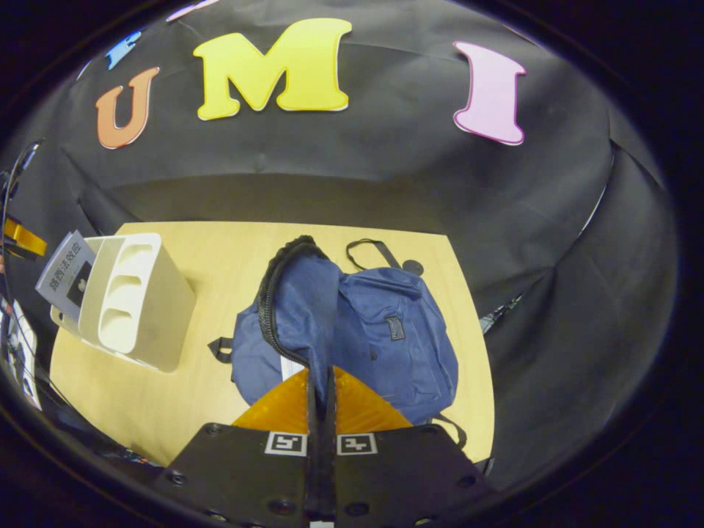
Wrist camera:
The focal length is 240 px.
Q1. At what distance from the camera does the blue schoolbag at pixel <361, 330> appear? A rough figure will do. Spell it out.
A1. Thirty-nine centimetres

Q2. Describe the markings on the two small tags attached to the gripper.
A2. They have black-and-white square patterns, like fiducial markers.

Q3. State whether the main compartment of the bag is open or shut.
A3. It is open.

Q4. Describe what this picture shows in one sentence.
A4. A gripper with orange fingers reaches toward a blue backpack on a light wooden table, with a pale plastic organizer to the left and colourful letters on a black backdrop behind.

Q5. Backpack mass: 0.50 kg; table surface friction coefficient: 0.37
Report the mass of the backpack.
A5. The backpack's mass is 0.50 kg.

